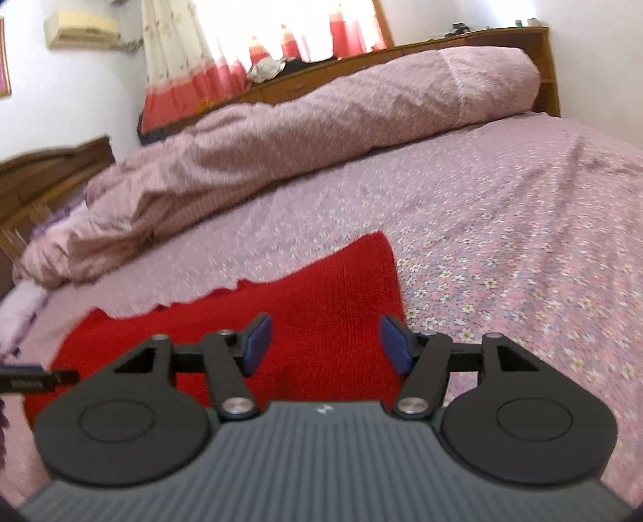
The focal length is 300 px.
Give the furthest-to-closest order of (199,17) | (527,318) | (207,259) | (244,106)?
(199,17)
(244,106)
(207,259)
(527,318)

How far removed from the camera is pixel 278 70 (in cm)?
206.6

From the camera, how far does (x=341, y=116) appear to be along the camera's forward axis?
1.825 feet

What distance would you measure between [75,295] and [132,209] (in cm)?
29.1

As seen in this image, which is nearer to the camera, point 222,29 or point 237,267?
point 237,267

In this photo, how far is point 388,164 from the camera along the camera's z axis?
20.73 inches

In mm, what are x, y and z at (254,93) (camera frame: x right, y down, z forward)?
(-561, -1205, 2059)

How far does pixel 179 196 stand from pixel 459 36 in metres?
2.076

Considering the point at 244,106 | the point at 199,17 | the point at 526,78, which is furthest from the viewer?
the point at 199,17

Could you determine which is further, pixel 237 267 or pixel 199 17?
pixel 199 17

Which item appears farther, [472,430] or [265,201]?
[265,201]

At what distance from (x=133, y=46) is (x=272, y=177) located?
9.268ft

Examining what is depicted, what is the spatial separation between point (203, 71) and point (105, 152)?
109.6 cm

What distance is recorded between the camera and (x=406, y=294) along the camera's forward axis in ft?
0.822

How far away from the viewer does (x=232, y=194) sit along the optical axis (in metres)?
0.606

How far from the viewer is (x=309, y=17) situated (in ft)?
6.433

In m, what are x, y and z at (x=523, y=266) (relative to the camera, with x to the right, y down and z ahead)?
(0.168, 0.016, 0.216)

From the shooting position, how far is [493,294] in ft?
0.690

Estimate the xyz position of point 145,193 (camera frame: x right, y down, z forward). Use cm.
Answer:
(-39.3, -11.8, 55.3)

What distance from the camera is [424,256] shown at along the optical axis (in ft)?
0.929

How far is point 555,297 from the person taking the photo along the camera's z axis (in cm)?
17.9

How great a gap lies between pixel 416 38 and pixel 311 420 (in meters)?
2.858

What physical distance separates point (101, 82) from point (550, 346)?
2866 millimetres
